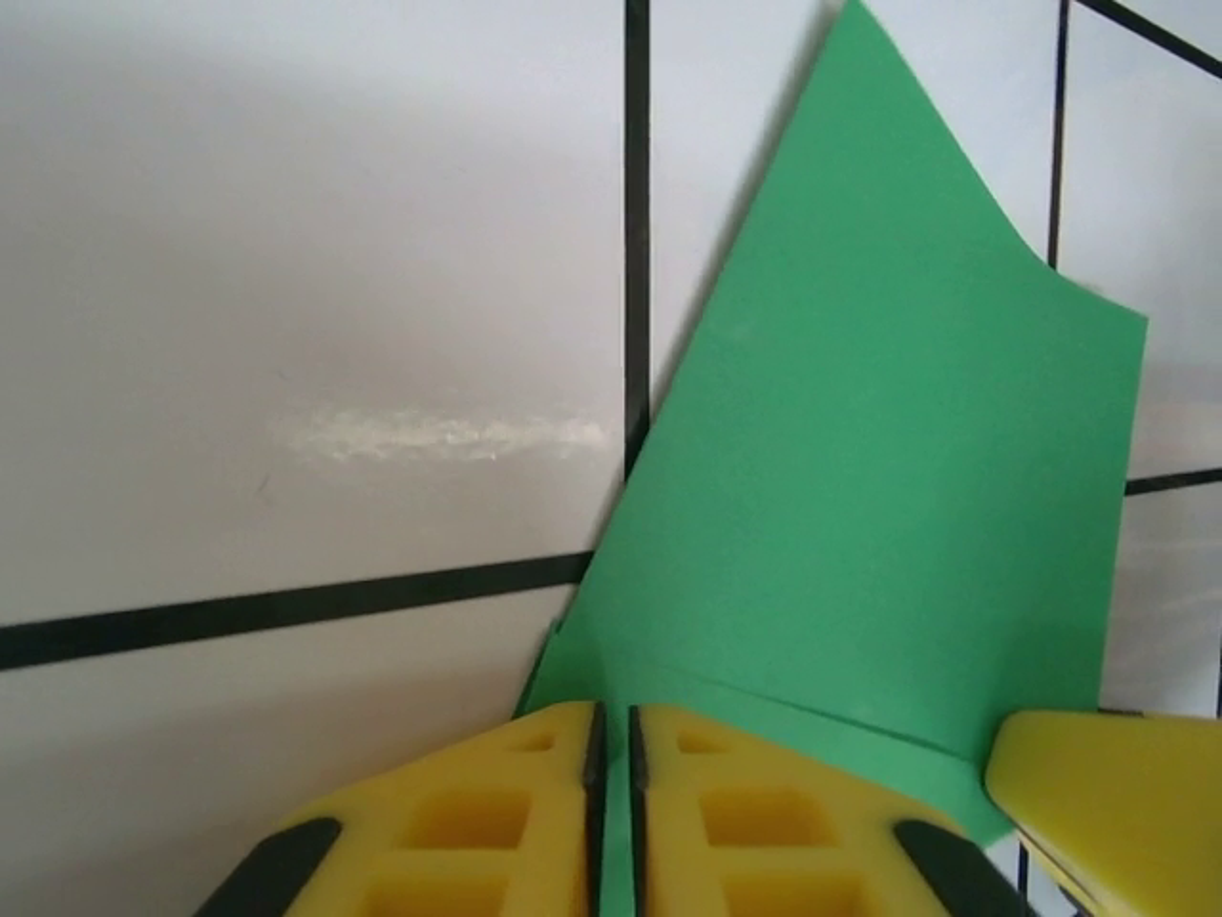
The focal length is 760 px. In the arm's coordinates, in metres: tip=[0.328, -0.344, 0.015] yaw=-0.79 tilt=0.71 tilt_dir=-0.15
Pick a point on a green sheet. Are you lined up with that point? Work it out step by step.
Green sheet: pixel (854, 554)
Going straight down, the gripper lands at: (602, 728)
Offset right in the image ~ 0.047 m
Offset up in the image ~ 0.018 m
Image right, in the arm's axes = (cos(yaw), sin(yaw)) = (cos(-0.79), sin(-0.79)) = (0.704, -0.710)
Image up, in the arm's axes = (-sin(yaw), cos(yaw)) = (0.710, 0.704)
Move = offset right * image right + offset up * image up = 0.047 * (0.704, -0.710) + 0.018 * (0.710, 0.704) = (0.046, -0.021) m
Goal = tip + move = (0.328, -0.344) + (0.046, -0.021) = (0.374, -0.365) m
Distance to move = sqrt(0.046**2 + (-0.021)**2) = 0.051 m
Lined up (within 0.02 m)? 0.051 >= 0.02, so no
